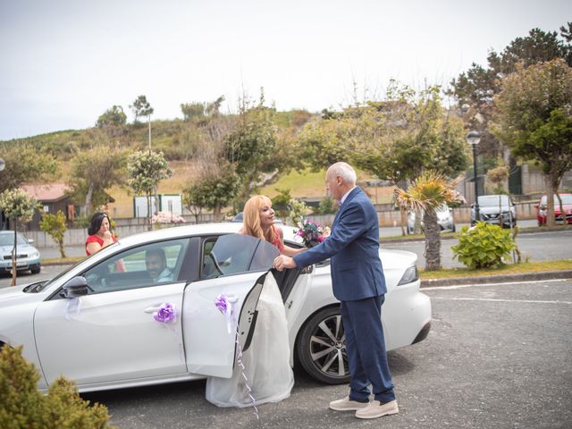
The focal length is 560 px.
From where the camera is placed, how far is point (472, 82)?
198 ft

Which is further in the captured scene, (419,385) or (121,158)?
(121,158)

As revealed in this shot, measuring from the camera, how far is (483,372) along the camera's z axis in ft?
17.9

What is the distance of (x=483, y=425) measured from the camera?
4.17m

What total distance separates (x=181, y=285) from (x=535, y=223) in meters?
29.0

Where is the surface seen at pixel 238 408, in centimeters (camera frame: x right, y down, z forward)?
(-41, 165, 480)

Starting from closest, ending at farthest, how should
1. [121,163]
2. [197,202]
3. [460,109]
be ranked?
[197,202] < [121,163] < [460,109]

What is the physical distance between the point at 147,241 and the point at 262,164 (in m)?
36.9

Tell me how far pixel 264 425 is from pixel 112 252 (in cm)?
207

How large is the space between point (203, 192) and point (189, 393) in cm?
2507

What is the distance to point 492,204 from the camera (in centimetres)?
2767

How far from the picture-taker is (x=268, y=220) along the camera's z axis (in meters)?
5.12

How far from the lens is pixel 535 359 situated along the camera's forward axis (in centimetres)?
573

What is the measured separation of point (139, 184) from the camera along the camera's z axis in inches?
1126

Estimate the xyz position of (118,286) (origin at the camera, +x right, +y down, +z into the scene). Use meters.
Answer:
(-1.50, 0.64, 5.05)

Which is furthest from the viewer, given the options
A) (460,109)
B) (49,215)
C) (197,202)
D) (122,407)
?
(460,109)

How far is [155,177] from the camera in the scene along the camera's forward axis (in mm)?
28688

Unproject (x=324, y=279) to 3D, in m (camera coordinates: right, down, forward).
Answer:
(0.37, 0.62, 5.39)

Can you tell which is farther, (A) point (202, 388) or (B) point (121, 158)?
(B) point (121, 158)

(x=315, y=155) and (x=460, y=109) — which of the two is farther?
(x=460, y=109)

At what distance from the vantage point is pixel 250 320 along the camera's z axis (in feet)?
15.2

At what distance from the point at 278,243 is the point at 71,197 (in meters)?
46.0

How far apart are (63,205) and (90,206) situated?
252 centimetres
